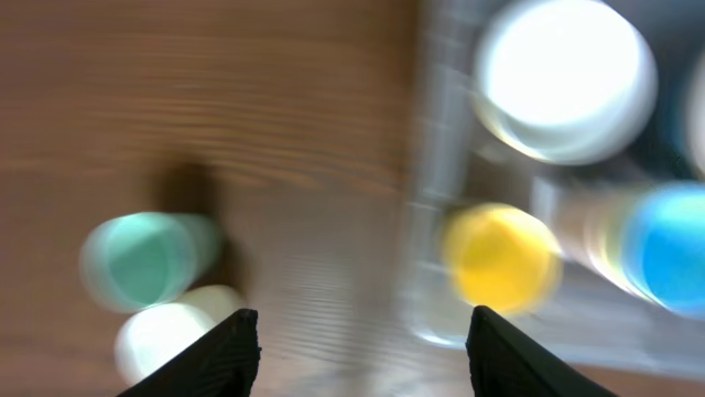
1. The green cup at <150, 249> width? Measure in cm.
7.9 cm
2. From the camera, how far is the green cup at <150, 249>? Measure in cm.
31.3 cm
